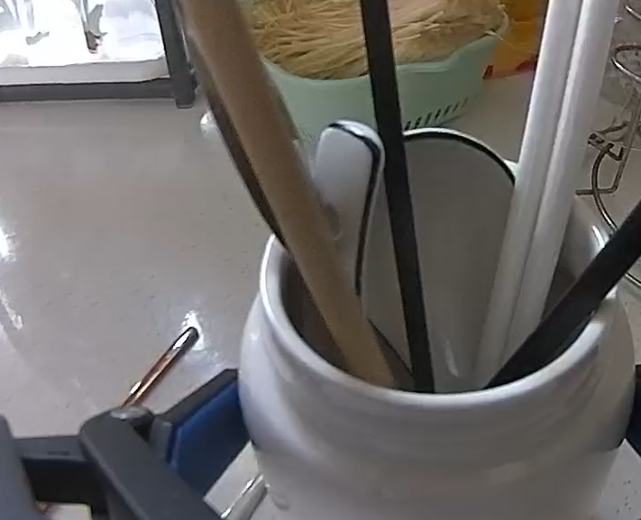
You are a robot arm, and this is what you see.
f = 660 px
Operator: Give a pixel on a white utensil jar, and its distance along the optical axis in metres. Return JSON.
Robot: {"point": [437, 427], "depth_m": 0.092}
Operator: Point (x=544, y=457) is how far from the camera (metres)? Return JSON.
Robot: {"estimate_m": 0.091}
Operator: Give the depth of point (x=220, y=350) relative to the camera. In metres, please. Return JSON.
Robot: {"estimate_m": 0.278}
